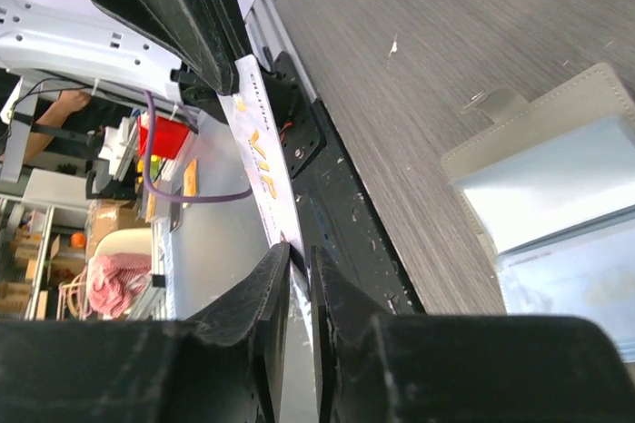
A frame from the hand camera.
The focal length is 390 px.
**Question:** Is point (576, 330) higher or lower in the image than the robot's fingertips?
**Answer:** lower

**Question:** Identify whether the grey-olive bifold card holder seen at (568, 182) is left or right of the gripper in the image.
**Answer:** right

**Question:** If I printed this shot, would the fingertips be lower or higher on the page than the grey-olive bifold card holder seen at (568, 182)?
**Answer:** lower

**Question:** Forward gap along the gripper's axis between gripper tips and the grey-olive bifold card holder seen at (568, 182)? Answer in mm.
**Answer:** roughly 60 millimetres

